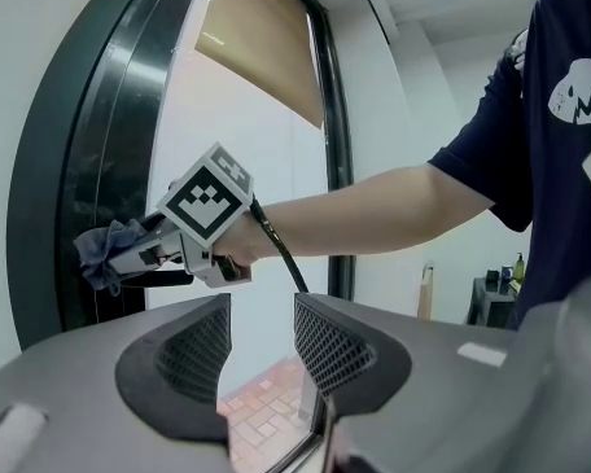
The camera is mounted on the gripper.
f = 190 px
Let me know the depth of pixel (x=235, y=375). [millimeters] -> 444 millimeters
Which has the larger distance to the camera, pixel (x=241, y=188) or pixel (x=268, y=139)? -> Pixel (x=268, y=139)
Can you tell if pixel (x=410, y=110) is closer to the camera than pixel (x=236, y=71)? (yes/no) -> No
